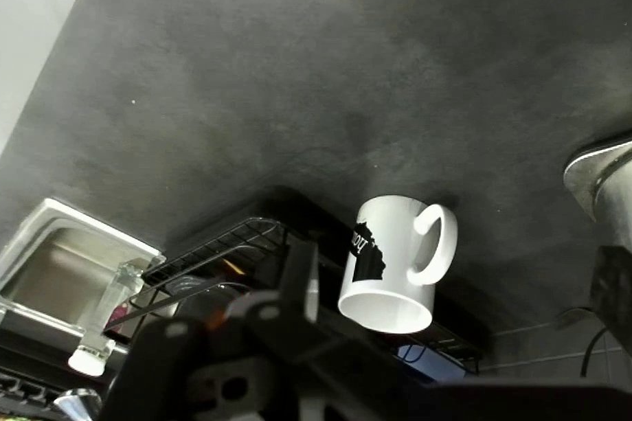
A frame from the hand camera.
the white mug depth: 46 centimeters
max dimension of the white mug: 13 centimeters
